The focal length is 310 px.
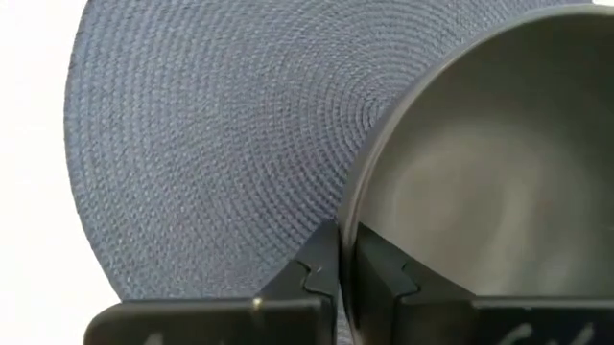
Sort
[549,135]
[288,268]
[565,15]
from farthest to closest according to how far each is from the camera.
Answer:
[549,135] > [565,15] > [288,268]

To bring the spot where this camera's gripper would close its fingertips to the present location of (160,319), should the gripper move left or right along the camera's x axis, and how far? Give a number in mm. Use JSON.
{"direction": "left", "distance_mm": 27}

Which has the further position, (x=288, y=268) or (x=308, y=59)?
(x=308, y=59)

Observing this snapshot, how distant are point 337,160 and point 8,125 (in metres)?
0.176

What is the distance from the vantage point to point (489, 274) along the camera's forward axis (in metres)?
0.144

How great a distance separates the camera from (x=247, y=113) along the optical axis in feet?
0.586

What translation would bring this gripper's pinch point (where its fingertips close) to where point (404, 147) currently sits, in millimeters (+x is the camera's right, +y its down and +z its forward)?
(28, -31, 17)

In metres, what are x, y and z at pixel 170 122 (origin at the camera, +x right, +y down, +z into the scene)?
(-0.077, -0.029, 0.171)

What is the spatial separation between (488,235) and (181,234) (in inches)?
6.11

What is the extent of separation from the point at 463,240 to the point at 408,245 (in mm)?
29

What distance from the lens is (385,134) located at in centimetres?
9.4

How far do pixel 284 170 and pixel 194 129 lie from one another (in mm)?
55

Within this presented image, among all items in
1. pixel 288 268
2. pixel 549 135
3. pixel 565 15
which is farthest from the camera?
pixel 549 135

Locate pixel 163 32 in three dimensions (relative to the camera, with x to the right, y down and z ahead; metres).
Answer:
(-0.082, -0.080, 0.173)

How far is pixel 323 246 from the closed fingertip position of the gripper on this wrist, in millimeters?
30

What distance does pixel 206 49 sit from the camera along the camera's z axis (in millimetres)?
176

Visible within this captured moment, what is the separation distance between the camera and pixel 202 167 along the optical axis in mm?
172

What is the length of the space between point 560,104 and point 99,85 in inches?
8.75

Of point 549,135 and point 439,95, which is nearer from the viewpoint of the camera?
point 439,95

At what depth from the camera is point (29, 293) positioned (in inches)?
6.16

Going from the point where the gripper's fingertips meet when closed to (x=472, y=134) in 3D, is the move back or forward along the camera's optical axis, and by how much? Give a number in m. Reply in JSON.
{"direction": "forward", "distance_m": 0.025}

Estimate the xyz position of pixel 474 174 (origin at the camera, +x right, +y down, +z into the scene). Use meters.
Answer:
(0.075, 0.000, 0.140)

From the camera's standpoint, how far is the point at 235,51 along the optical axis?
0.588 feet

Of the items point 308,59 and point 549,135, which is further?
point 308,59

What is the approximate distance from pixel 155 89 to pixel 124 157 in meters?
0.041

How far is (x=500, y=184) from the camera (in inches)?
5.62

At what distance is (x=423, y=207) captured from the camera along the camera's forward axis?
0.451 feet
